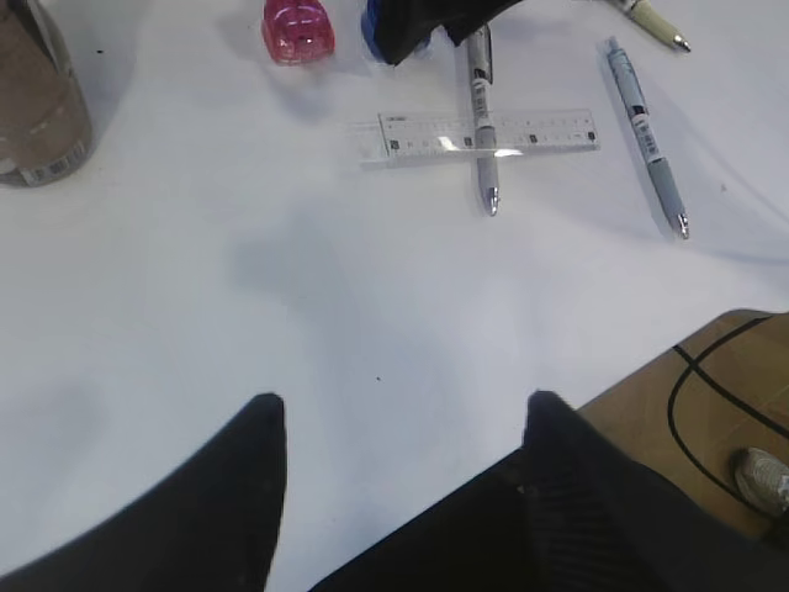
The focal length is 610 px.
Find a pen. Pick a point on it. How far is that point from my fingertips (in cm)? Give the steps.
Where the fingertips would meet: pixel (406, 436), depth ≈ 12.0 cm
Pen: pixel (623, 70), depth ≈ 42.1 cm
Forward = object depth − fingertip depth = 42.1 − 12.0 = 30.1 cm
Right of the fingertips ≈ 15.5 cm
Down from the fingertips ≈ -17.3 cm
Total distance = √(forward² + right² + down²) = √(30.1² + 15.5² + (-17.3)²) = 38.0 cm
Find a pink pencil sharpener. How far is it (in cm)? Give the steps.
Location: (297, 25)
Edges: (263, 32), (333, 32)
Size in the image = 333 − 263 = 70 px
Actual size ≈ 3.9 cm
Depth = focal length × actual size / size in the image = 610 × 3.9 / 70 = 34.0 cm
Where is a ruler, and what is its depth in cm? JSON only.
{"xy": [403, 138], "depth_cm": 34.5}
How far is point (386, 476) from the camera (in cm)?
31.0
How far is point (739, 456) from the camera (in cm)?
122.8
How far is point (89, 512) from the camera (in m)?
0.269
